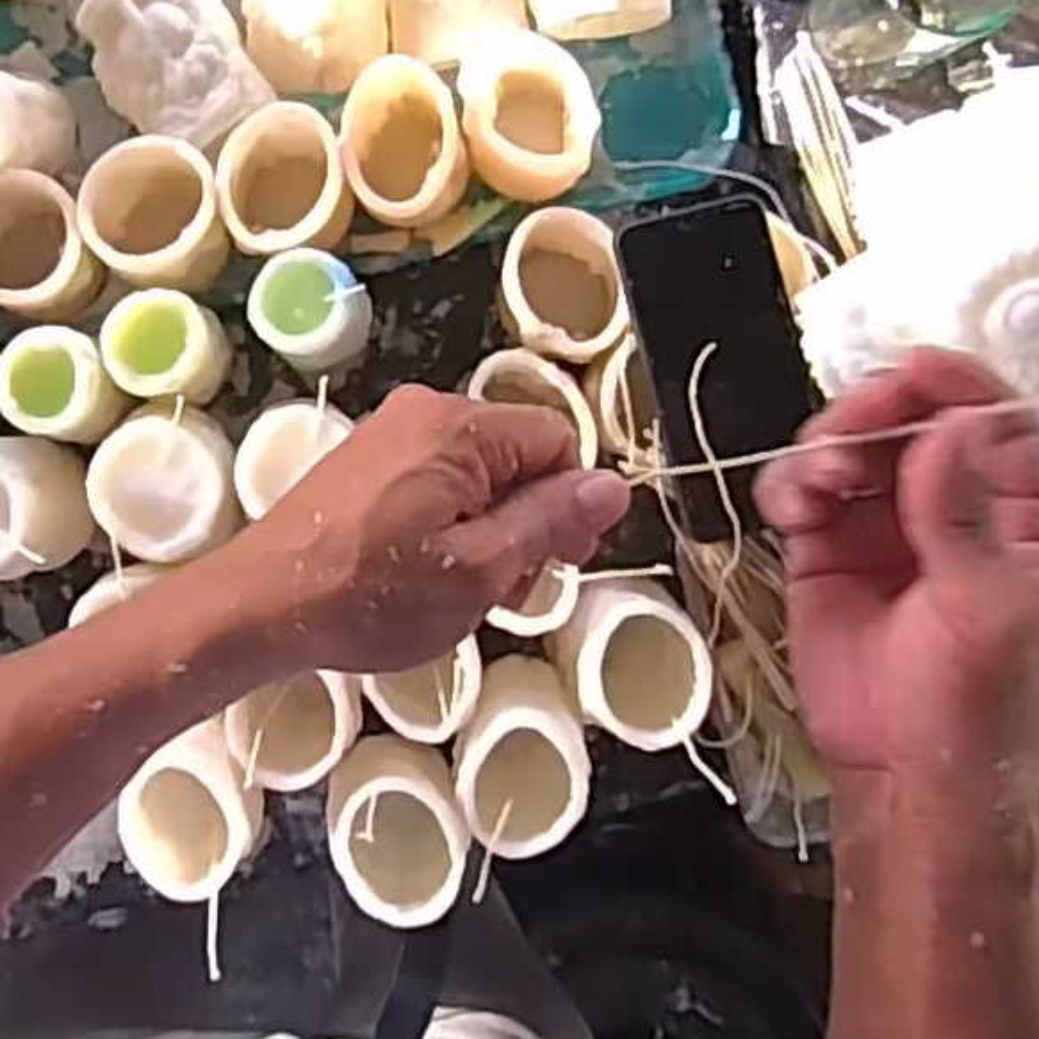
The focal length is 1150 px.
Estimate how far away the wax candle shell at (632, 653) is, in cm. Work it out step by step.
Edges: (633, 577), (634, 749)
True size parallel to the image plane ≈ 8.7 cm
Size in pixels = √((634 − 633)² + (749 − 577)²) = 172 px
Depth = focal length × true size ÷ size in pixels = 1150 × 8.7 ÷ 172 = 58.2 cm
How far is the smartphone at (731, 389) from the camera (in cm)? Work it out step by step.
Edges: (685, 202), (754, 531)
True size parallel to the image plane ≈ 16.2 cm
Size in pixels = √((754 − 685)² + (531 − 202)²) = 336 px
Depth = focal length × true size ÷ size in pixels = 1150 × 16.2 ÷ 336 = 55.4 cm
